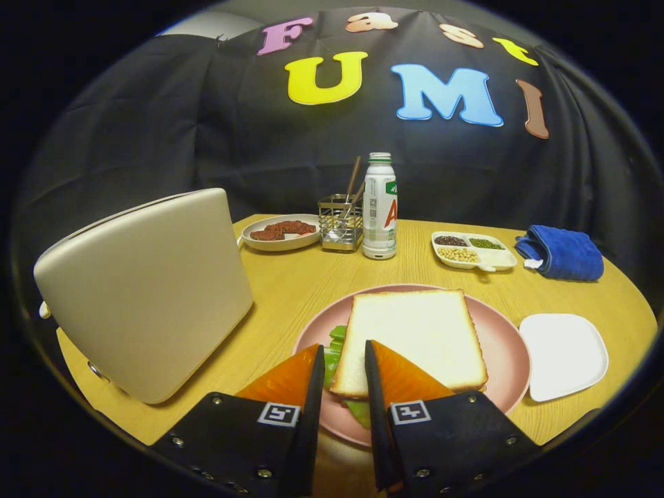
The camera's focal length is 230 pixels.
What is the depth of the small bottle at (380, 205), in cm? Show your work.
Physical size ≈ 5.5 cm
Opposite edges: (363, 205), (397, 205)
Size in pixels = 397 − 363 = 34 px
Depth = focal length × physical size ÷ size in pixels = 230 × 5.5 ÷ 34 = 37.2 cm
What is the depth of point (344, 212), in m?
0.411
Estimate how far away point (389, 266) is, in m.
0.369
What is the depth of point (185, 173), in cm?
72.2
